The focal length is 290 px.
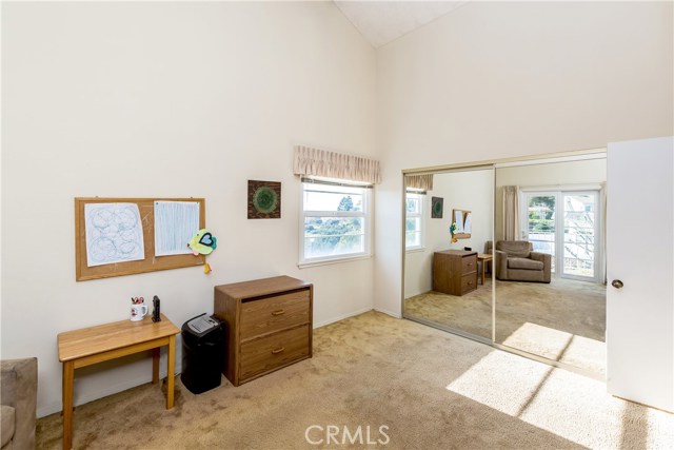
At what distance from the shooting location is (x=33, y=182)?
1.94m

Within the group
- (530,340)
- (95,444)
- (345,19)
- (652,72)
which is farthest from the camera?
(345,19)

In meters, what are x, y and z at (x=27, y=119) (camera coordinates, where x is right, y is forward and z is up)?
(-2.02, 1.92, 0.69)

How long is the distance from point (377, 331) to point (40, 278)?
10.0 ft

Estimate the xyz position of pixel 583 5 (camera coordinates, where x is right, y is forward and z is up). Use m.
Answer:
(2.12, 2.52, 1.88)

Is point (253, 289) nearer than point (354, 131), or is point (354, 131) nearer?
point (253, 289)

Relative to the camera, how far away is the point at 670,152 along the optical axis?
6.77ft

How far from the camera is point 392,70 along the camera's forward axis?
13.1ft

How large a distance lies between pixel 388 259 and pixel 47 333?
3.41m

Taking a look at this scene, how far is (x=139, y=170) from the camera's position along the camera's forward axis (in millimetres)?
2334

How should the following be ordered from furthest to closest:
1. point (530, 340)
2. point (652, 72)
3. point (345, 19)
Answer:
point (345, 19) → point (530, 340) → point (652, 72)

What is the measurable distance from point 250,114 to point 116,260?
176cm

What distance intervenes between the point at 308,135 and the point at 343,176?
662 millimetres

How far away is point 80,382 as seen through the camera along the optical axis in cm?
216

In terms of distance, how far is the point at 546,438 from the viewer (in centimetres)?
184

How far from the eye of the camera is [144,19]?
2.34 meters

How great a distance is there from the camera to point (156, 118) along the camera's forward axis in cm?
240

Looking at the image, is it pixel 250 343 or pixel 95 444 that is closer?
pixel 95 444

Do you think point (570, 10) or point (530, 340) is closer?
point (570, 10)

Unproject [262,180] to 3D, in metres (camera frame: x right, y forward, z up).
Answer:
(-0.77, 3.05, 0.46)

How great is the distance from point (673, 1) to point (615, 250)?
185 cm

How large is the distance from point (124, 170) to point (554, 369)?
4.03 m

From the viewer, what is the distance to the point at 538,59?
109 inches
